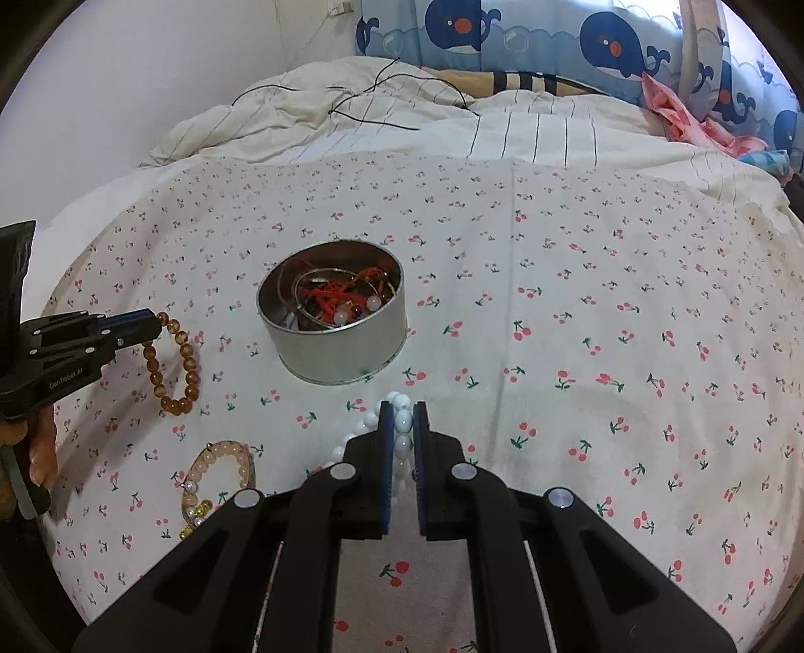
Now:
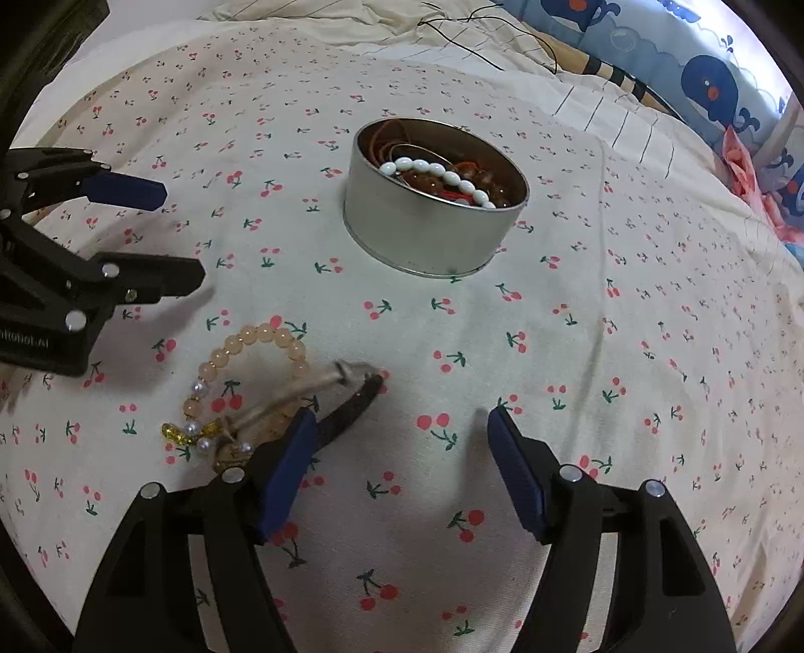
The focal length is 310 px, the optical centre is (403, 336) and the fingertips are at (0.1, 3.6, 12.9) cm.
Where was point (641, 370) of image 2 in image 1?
[557, 402]
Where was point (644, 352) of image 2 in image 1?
[557, 385]
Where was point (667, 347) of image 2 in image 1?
[596, 362]
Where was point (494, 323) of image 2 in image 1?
[398, 409]
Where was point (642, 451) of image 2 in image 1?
[572, 479]
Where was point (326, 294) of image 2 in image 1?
[270, 420]
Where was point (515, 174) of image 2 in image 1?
[396, 268]
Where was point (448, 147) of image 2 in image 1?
[352, 256]
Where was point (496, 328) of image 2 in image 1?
[401, 411]
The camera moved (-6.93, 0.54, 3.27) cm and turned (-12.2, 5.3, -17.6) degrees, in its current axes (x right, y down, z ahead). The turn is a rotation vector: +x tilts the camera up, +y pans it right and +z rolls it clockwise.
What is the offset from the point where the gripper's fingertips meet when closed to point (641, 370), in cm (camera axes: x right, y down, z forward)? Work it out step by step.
Same point in image 1: (557, 402)
Lens distortion: too large to triangulate
Estimated depth ≈ 13.2 cm
Right of the camera ≈ 13.0 cm
Down from the camera ≈ 1.9 cm
From the fingertips = (right, down, depth) - fingertips = (13.0, 1.9, 13.2) - (0.1, 3.6, 12.9) = (12.9, -1.7, 0.3) cm
Between the fingers? no
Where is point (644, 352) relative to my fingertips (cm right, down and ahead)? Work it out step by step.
Same point in image 1: (557, 385)
Lens distortion: too large to triangulate
Estimated depth ≈ 13.8 cm
Right of the camera ≈ 13.8 cm
Down from the camera ≈ 0.9 cm
From the fingertips = (right, down, depth) - fingertips = (13.8, 0.9, 13.8) - (0.1, 3.6, 12.9) = (13.7, -2.7, 0.9) cm
Between the fingers? no
